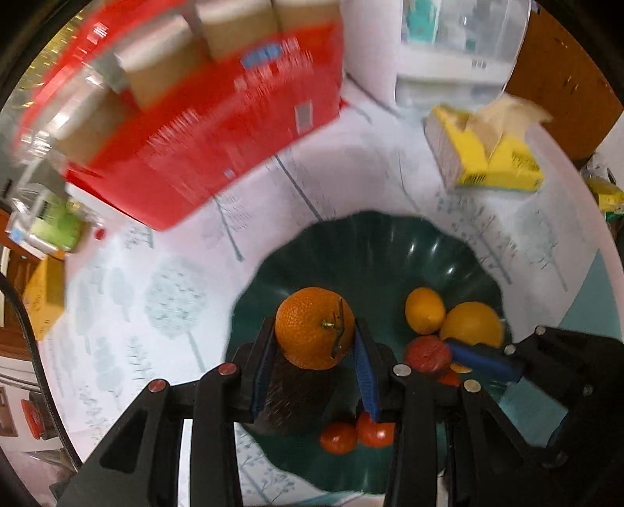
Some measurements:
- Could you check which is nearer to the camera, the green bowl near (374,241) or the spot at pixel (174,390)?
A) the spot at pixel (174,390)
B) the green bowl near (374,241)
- A
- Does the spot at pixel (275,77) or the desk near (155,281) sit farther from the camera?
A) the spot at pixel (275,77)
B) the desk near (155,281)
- B
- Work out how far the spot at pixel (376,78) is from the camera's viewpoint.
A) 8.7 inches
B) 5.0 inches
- A
